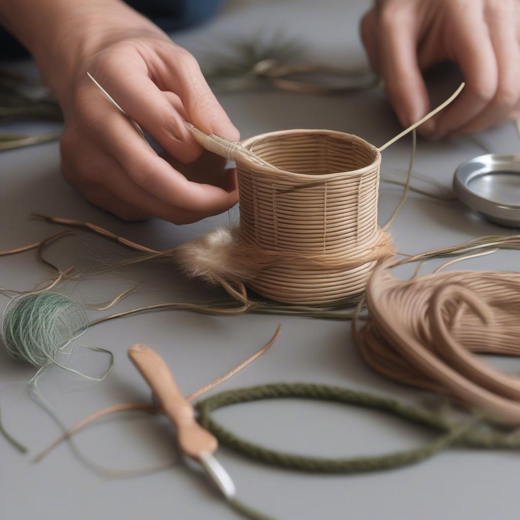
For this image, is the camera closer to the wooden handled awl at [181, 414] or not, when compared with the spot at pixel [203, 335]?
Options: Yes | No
Yes
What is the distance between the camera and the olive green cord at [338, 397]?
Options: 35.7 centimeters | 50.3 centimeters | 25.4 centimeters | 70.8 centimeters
50.3 centimeters
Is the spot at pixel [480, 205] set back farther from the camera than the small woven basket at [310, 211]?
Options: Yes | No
Yes
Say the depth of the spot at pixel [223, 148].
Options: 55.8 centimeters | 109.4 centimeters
55.8 centimeters
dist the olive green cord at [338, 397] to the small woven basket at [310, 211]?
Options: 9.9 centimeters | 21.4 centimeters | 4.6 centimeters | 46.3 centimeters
9.9 centimeters
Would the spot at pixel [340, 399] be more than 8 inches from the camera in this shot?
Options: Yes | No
Yes
